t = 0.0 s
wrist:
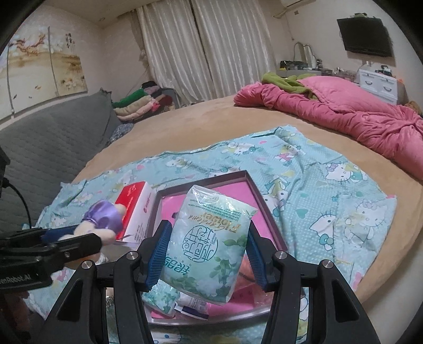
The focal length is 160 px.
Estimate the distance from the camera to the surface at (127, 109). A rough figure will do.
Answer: 1.66 meters.
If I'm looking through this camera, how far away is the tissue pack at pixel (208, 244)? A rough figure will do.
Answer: 0.10 meters.
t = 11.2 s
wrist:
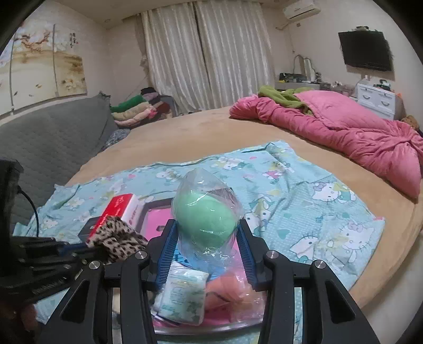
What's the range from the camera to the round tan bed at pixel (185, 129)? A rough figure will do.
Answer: 1.10 meters.
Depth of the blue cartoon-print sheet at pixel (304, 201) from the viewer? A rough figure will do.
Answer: 0.33 meters.
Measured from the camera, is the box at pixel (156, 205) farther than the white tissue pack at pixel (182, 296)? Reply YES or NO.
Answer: YES.
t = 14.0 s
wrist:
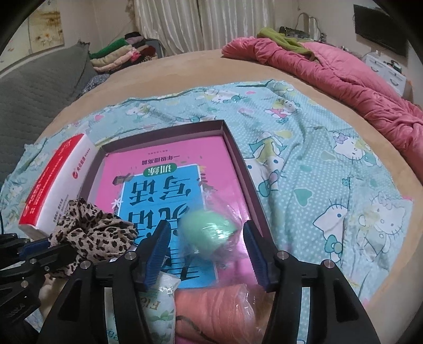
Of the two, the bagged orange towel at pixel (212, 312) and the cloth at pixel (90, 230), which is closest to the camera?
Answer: The bagged orange towel.
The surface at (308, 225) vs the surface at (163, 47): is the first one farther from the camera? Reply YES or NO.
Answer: NO.
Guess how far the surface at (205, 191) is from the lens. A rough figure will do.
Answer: 0.20 meters.
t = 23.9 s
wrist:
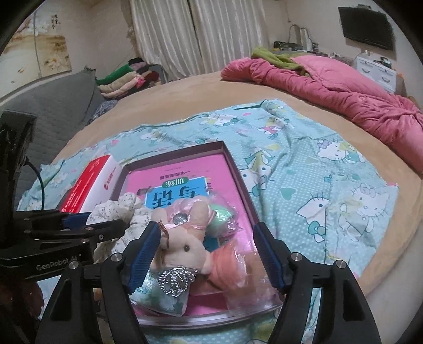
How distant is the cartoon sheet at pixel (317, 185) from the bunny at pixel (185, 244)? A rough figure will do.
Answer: 0.23 meters.
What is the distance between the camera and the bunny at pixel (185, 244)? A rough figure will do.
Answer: 0.13 meters.
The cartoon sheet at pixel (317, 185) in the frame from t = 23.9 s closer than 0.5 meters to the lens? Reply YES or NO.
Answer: YES.
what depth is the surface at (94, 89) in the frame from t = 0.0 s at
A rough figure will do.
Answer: 1.50 meters.
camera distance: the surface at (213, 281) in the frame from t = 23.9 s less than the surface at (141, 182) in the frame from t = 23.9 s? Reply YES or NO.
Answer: YES.
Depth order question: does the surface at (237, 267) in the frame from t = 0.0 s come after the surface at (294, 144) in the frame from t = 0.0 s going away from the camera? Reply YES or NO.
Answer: NO.
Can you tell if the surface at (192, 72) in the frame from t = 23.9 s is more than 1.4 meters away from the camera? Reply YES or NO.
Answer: YES.
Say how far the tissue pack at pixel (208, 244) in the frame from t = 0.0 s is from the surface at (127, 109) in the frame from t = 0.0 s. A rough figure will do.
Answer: 2.05 meters.
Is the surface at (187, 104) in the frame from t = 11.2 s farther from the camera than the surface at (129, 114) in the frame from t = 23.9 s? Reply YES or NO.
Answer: YES.
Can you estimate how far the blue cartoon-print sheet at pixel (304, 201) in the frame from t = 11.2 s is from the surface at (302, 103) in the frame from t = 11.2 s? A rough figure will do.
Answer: 0.75 meters.
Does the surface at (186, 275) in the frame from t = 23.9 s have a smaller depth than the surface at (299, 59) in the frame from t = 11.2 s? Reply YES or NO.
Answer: YES.
